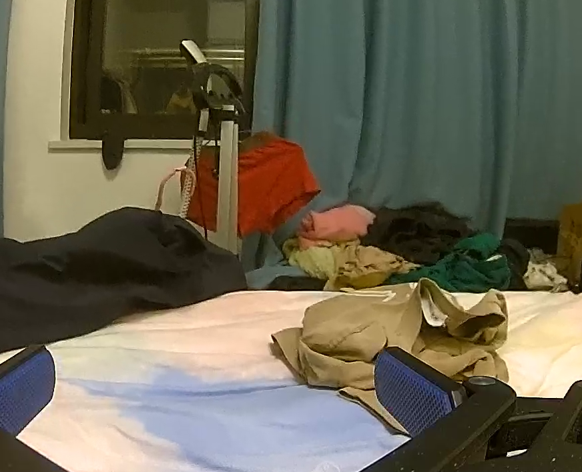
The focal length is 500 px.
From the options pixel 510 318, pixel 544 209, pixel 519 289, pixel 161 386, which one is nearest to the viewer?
pixel 161 386

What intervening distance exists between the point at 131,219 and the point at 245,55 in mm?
1313

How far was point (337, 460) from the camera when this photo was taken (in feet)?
1.31

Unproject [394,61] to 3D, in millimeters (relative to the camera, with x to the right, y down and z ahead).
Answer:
(391, -627, 1722)

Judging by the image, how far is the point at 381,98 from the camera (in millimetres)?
1724

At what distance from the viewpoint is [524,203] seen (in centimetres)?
185.2

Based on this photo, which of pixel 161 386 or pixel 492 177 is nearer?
pixel 161 386

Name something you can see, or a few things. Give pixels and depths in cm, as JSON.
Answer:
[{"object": "crumpled khaki garment", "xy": [406, 334], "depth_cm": 54.1}, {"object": "bed", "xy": [212, 407], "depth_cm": 46.8}]

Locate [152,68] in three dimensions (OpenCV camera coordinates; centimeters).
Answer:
(-54.1, -67.5, 187.0)

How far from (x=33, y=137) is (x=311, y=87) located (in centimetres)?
109.2

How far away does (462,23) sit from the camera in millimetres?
1699

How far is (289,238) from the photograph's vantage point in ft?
5.48

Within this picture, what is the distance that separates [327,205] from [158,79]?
843 mm

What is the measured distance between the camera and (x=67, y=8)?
1.69m

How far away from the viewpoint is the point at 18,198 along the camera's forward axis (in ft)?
5.87

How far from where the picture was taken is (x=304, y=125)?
5.579ft

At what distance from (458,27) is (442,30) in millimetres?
71
